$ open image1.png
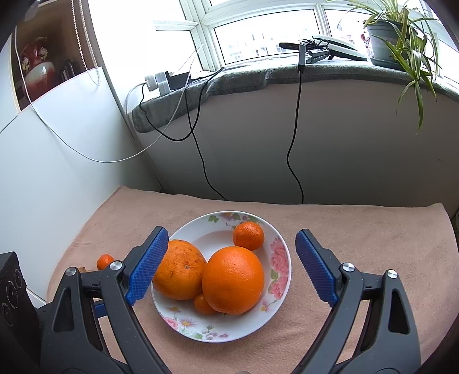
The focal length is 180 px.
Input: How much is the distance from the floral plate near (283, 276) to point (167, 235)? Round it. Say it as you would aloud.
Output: five inches
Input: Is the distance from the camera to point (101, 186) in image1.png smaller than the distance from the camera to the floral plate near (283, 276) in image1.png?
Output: nope
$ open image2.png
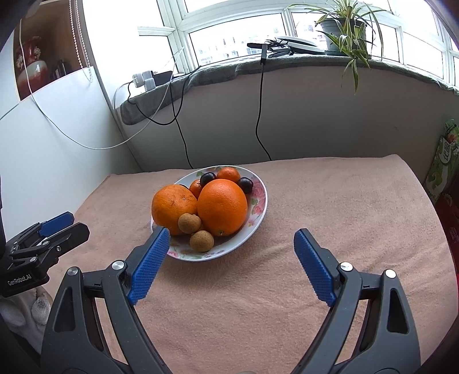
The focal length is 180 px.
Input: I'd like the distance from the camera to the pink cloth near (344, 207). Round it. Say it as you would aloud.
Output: nine inches
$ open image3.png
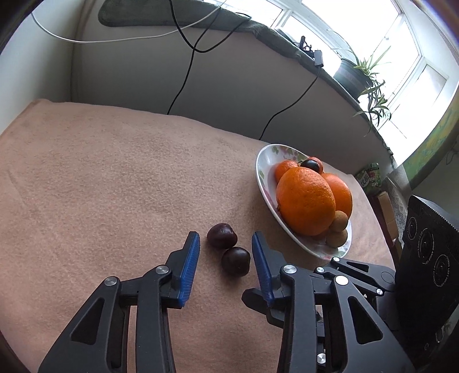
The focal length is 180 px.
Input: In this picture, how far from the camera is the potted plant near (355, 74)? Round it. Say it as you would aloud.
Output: fourteen inches
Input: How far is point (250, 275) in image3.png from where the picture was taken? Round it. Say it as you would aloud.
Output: six inches
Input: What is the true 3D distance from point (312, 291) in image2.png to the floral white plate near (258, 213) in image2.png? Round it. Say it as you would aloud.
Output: five inches
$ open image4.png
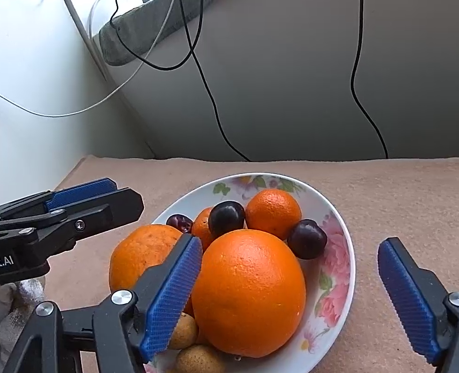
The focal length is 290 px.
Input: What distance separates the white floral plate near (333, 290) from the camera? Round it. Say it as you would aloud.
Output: six inches
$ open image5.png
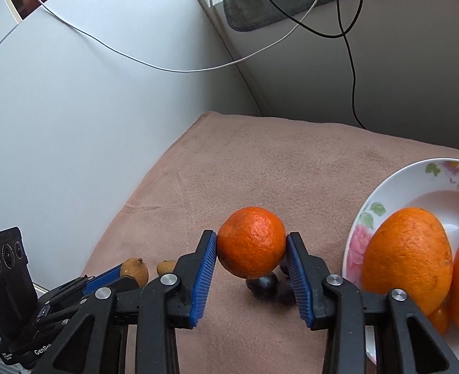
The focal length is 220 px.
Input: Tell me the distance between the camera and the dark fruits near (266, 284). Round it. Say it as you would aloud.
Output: seven inches
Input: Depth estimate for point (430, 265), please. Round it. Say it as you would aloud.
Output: three inches
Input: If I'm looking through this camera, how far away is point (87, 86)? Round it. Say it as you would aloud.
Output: eleven inches
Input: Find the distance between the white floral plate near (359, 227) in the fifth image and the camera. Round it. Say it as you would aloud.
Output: six inches
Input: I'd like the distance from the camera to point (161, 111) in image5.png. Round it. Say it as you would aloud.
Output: fifteen inches
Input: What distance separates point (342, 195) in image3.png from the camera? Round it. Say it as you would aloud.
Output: seven inches
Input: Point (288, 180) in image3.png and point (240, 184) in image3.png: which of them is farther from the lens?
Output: point (240, 184) in image3.png
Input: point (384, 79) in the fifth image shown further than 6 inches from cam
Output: yep
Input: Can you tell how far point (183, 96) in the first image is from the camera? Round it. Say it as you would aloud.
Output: fourteen inches
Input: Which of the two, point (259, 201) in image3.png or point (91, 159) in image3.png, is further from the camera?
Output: point (259, 201) in image3.png
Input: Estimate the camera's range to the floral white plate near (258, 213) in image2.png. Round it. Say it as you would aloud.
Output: nine inches
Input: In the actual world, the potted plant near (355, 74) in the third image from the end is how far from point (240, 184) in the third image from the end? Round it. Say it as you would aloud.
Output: twenty-three inches
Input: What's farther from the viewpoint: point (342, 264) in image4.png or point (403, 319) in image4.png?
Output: point (342, 264) in image4.png
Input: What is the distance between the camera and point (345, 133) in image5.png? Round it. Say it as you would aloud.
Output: nine inches
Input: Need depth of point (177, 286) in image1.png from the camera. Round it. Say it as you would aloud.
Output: six inches
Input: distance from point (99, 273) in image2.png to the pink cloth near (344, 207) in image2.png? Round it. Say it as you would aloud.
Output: eleven inches
